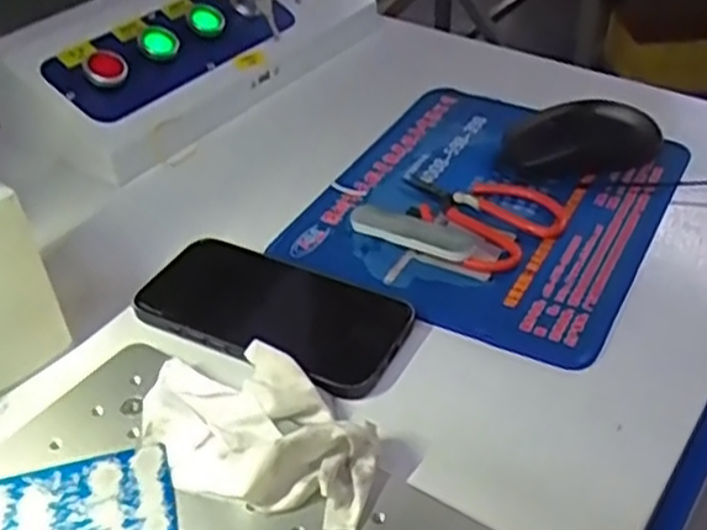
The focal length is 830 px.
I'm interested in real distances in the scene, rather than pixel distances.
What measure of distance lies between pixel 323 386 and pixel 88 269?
166 mm

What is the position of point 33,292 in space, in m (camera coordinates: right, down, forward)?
(-0.158, 0.014, 0.419)

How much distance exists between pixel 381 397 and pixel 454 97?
1.027 feet

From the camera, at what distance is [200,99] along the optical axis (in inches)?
24.14

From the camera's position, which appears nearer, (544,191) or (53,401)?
(53,401)

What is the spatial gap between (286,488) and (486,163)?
11.62 inches

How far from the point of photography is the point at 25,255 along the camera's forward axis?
40.6cm

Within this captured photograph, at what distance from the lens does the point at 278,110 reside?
0.667 metres

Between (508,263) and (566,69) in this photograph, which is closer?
(508,263)

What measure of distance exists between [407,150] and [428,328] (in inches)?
7.14

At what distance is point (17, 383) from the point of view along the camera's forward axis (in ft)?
1.409

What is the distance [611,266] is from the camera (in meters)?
0.482

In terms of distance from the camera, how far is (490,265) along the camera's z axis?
0.486 meters

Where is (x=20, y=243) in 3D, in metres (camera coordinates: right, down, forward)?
(-0.157, -0.010, 0.401)

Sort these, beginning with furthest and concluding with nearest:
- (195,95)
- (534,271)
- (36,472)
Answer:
1. (195,95)
2. (534,271)
3. (36,472)

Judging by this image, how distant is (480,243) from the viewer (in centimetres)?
50.6

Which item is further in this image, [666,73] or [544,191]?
[666,73]

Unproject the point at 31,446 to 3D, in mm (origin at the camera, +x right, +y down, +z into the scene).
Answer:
(-151, 86, 392)

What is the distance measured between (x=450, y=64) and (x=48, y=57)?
341mm

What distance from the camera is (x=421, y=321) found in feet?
1.512

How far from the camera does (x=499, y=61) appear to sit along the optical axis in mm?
717

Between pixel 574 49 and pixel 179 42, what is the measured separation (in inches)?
63.06

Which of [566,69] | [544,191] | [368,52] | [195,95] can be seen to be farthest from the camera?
[368,52]
